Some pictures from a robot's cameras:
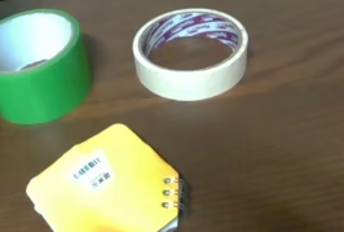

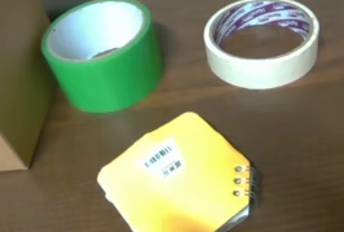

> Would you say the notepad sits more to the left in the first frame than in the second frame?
yes
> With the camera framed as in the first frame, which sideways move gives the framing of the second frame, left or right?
left
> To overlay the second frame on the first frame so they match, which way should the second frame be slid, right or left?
left
